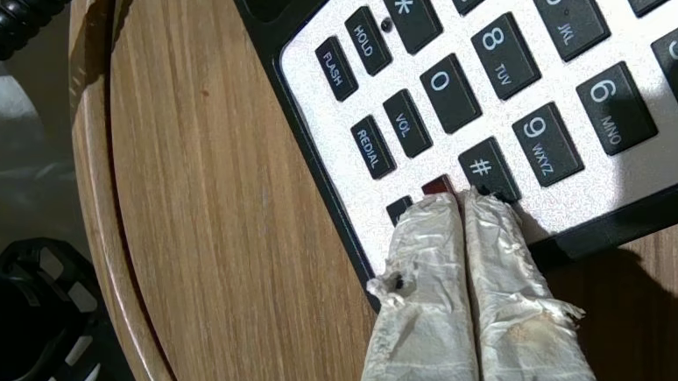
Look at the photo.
**Question:** How long is the keypad @ x=499, y=43? Tell me briefly.
**Answer:** 1.5 cm end to end.

**Question:** What's the camera's distance to the keypad @ x=499, y=43? Answer in a sentence.
**Answer:** Its depth is about 11.4 cm.

